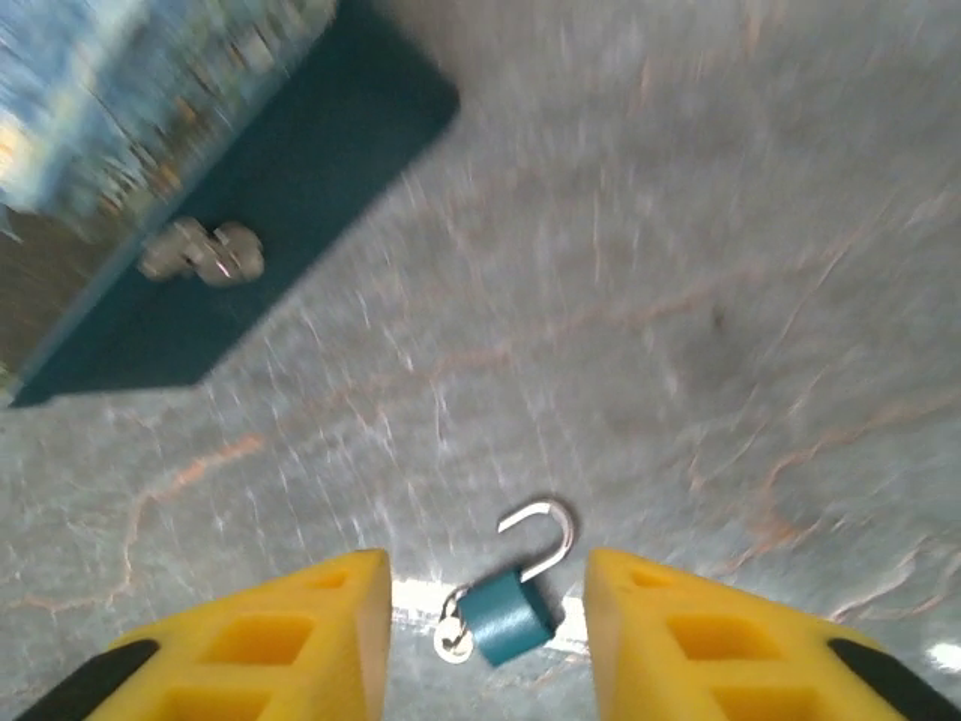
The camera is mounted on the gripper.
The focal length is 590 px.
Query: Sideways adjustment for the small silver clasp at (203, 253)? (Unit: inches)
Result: Probably 3.4 in to the left.
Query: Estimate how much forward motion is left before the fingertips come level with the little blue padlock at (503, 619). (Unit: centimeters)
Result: The little blue padlock at (503, 619): 5.9 cm.
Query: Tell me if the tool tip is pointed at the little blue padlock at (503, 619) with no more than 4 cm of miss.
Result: no
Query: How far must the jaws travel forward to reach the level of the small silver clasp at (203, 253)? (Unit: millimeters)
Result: The small silver clasp at (203, 253): 102 mm.
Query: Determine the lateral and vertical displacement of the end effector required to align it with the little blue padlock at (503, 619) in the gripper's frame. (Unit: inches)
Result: Go 0.2 in to the right and 3.2 in down.
